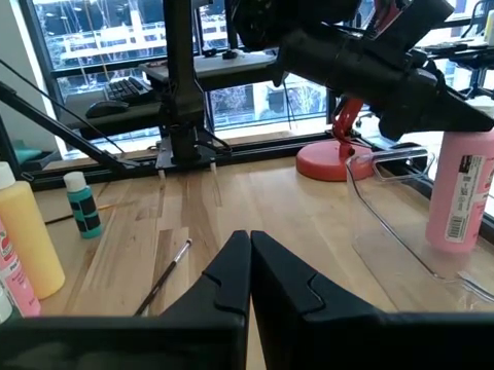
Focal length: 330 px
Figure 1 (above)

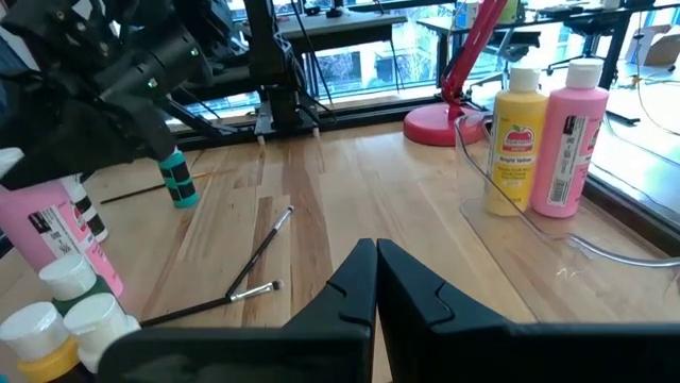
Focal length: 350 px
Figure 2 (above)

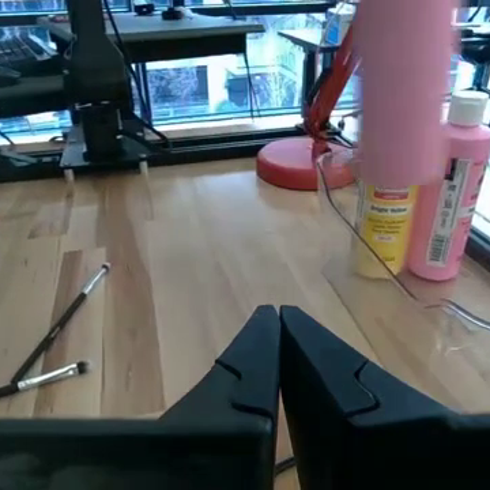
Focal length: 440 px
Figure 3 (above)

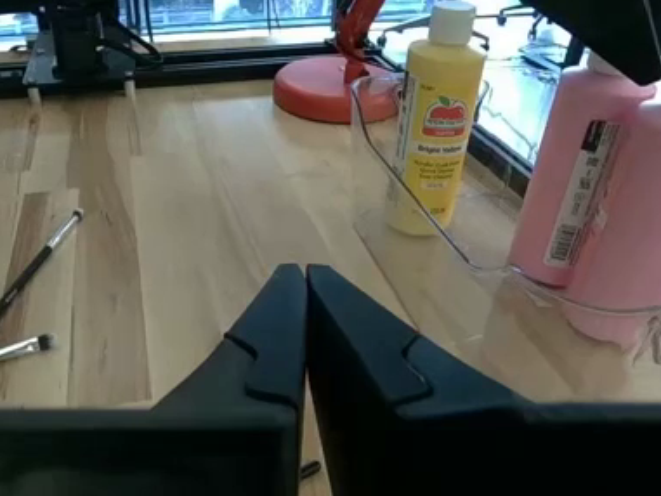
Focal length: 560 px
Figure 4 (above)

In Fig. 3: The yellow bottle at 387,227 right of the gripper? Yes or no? Yes.
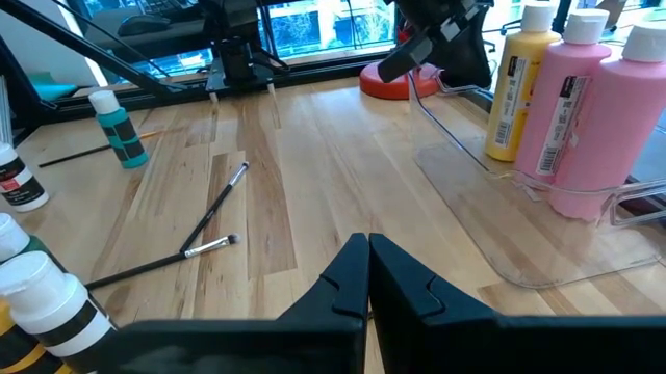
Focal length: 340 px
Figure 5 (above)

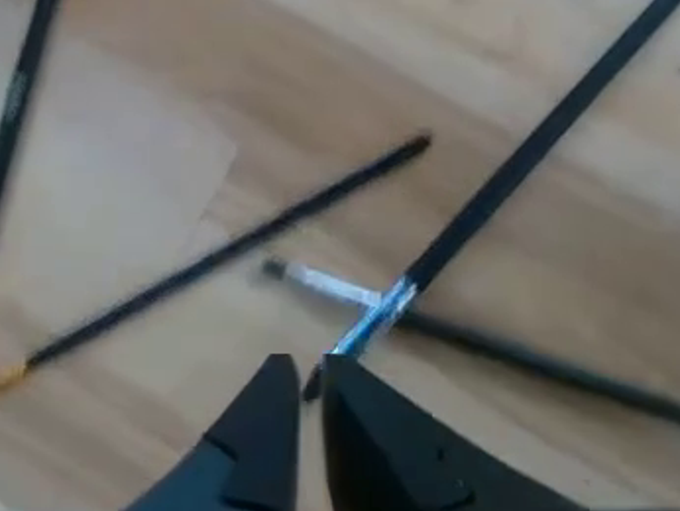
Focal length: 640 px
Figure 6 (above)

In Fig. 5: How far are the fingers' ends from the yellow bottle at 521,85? 0.315 m.
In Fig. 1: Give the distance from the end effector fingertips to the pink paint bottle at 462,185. 0.334 m.
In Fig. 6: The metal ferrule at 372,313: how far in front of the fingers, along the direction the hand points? 0.055 m.
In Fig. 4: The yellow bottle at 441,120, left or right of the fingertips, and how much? Right 0.110 m.
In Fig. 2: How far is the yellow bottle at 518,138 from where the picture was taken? 0.349 m.
